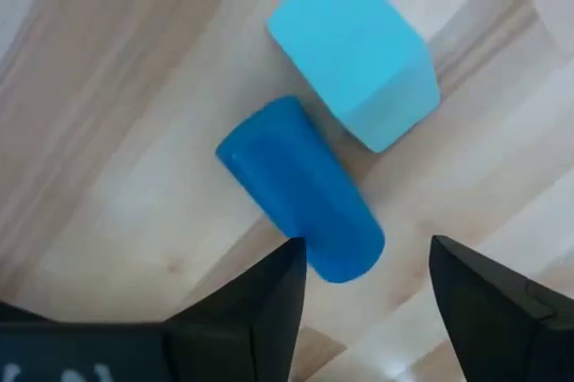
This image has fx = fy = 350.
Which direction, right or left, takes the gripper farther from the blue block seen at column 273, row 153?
right

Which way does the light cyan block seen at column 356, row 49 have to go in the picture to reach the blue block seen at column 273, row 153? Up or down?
down

